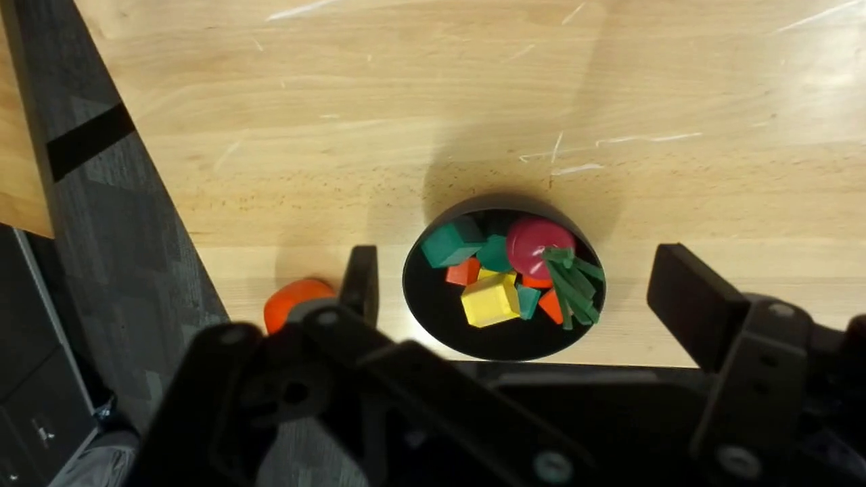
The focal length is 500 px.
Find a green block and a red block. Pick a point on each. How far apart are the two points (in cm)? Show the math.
Green block: pixel (452, 244), depth ~ 39.8 cm
Red block: pixel (461, 274), depth ~ 45.1 cm
Offset in the image plane ~ 2.9 cm
Depth offset = 45.1 - 39.8 = 5.3 cm
Distance = sqrt(offset in the image plane**2 + depth offset**2) = sqrt(2.9**2 + 5.3**2) = 6.0 cm
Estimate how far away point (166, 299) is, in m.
1.958
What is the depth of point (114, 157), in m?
1.581
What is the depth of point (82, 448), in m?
2.223
